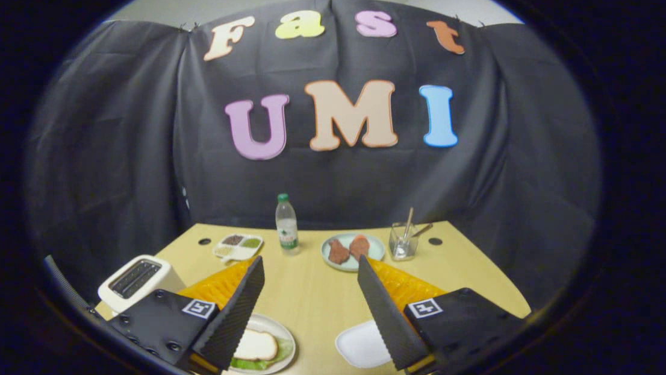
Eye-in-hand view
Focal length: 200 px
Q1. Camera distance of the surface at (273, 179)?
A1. 86.5 centimeters

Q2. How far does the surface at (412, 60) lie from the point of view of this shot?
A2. 69.6 centimeters

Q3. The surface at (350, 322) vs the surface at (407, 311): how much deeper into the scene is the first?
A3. 26.8 centimeters

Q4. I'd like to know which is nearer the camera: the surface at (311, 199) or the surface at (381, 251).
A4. The surface at (381, 251)

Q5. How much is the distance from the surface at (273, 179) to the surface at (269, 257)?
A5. 41.6 centimeters

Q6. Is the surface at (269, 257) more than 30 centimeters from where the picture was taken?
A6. Yes

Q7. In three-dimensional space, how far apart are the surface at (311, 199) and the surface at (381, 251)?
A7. 41.6 centimeters

